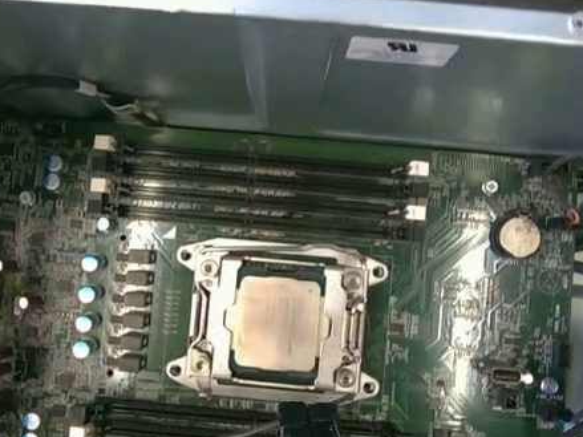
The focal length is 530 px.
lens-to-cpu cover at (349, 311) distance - 25.1 centimeters
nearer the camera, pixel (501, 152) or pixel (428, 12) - pixel (428, 12)
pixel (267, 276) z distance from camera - 25.0 centimeters
